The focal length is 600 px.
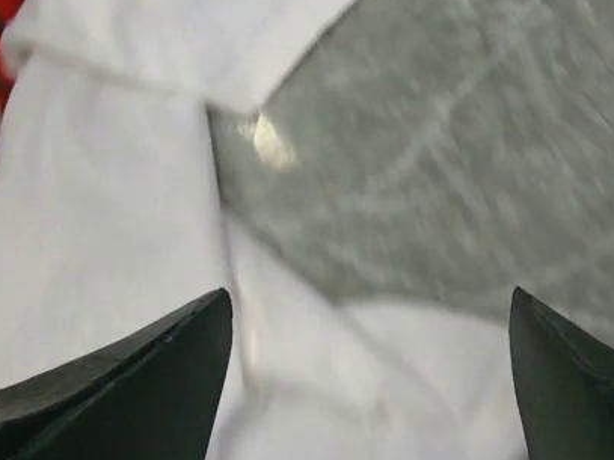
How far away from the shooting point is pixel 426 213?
0.363 m

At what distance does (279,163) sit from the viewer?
0.363 metres

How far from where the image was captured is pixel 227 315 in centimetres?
15.2

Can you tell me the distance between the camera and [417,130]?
364 millimetres

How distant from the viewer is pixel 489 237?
1.191 feet

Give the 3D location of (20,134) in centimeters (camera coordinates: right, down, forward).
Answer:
(-15.7, -5.3, 35.0)

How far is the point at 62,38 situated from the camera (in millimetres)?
359

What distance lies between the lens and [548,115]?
36.5cm

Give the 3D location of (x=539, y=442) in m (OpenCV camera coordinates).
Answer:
(0.047, 0.043, 0.114)

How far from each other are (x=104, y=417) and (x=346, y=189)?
0.283m

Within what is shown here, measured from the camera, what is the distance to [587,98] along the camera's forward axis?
0.366 metres

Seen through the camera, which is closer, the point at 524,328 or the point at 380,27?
the point at 524,328

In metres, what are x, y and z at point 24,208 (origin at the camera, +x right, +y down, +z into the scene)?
(-0.154, -0.012, 0.349)

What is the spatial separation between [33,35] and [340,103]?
17.6 centimetres

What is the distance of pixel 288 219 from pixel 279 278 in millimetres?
36

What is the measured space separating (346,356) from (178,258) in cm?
11.4

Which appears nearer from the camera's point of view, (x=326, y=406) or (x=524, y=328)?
(x=524, y=328)

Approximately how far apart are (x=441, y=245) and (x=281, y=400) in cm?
13.5

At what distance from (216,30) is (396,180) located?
13.9 cm

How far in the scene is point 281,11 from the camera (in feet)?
1.194
